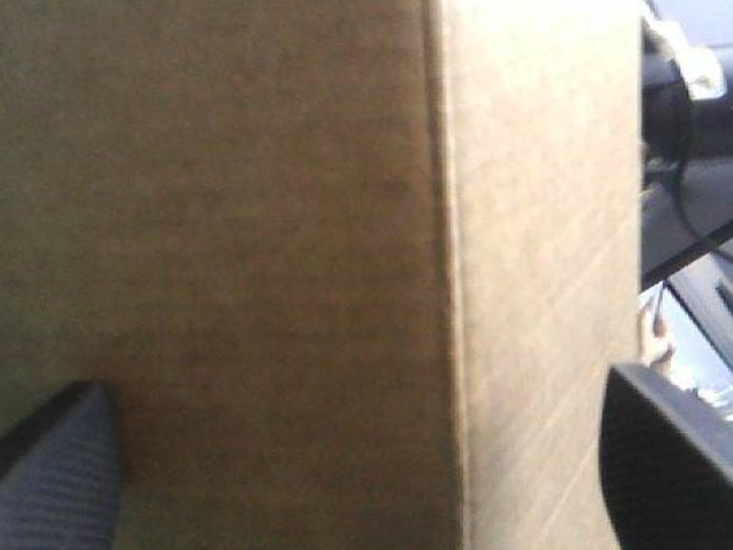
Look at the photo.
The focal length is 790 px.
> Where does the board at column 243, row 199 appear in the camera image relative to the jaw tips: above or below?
above
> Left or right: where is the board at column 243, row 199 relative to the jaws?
left
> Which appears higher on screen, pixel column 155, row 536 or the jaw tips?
the jaw tips
